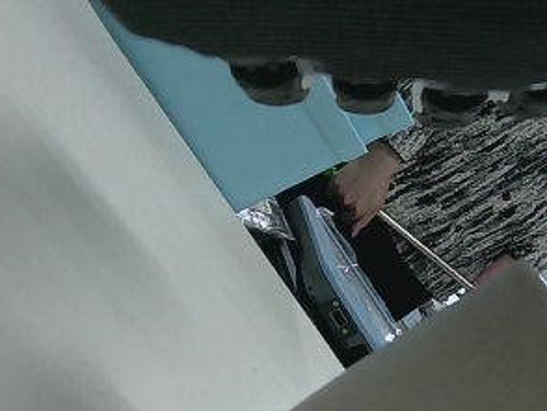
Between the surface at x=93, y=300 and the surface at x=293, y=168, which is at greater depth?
The surface at x=293, y=168.

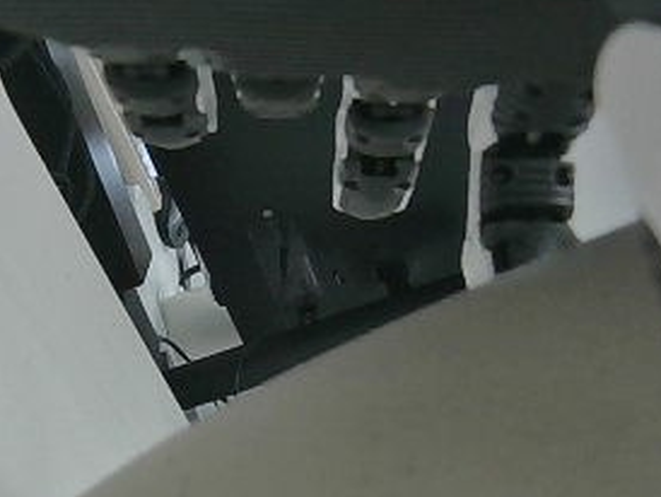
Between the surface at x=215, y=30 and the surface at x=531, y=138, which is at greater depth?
The surface at x=531, y=138.

